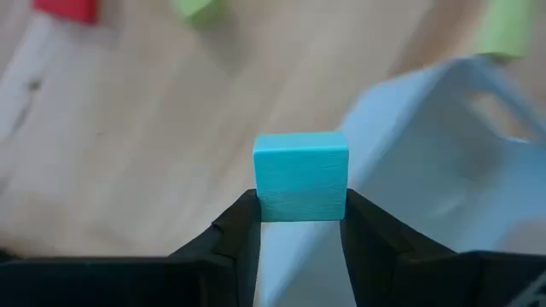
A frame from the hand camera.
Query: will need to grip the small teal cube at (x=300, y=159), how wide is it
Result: 2.9 cm
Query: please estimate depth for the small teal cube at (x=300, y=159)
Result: 8.7 cm
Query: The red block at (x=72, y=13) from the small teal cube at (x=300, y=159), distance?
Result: 16.8 cm
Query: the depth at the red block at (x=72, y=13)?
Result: 16.0 cm
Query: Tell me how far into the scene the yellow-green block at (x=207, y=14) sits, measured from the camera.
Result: 18.3 cm
